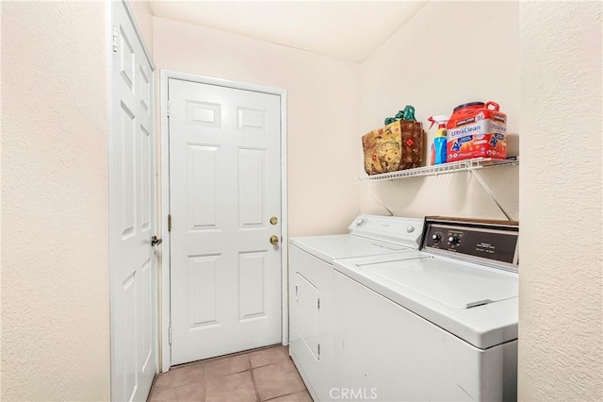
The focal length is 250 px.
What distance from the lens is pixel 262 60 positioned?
2104mm

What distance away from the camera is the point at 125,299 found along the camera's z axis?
3.83 ft

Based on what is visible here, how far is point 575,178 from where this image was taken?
0.42m

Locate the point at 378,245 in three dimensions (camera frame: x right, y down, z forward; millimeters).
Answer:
(503, 293, 1647)

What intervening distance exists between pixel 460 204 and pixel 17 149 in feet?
5.96

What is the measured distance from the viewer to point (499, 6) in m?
1.27

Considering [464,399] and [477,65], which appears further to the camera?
[477,65]

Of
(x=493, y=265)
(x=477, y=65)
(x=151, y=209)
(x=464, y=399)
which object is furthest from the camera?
(x=151, y=209)

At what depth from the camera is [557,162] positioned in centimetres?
44

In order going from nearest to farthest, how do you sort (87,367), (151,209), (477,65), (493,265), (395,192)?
(87,367)
(493,265)
(477,65)
(151,209)
(395,192)

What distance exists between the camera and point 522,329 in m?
0.51

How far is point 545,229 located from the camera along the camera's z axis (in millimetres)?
458

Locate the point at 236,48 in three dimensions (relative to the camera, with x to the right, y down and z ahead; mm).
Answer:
(-526, -1222, 2020)

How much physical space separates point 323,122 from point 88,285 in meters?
2.00

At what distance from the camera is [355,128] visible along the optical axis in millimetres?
2424

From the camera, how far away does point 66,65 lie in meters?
0.72

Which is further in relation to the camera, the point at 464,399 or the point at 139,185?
the point at 139,185

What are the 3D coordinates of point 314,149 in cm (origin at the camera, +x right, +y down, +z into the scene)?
(11, -46, 227)

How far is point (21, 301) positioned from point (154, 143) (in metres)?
1.46

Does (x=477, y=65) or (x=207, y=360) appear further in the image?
(x=207, y=360)

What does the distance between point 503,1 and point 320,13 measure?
3.51ft

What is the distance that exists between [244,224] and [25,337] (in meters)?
1.54

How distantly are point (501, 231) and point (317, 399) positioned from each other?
1383mm
